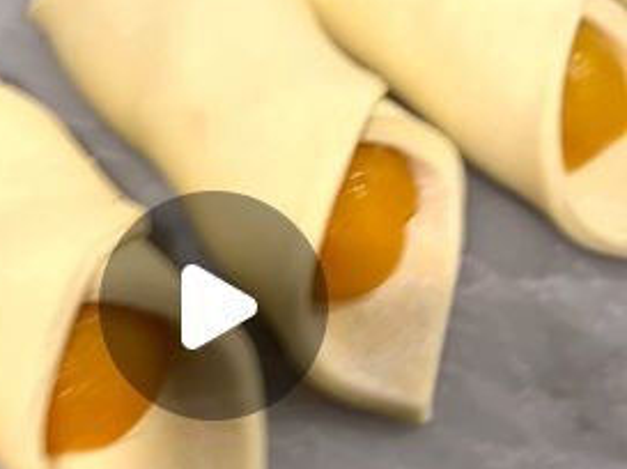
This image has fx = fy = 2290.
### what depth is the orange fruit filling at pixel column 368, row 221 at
43.6 centimeters.

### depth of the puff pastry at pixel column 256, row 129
44.1 centimeters.

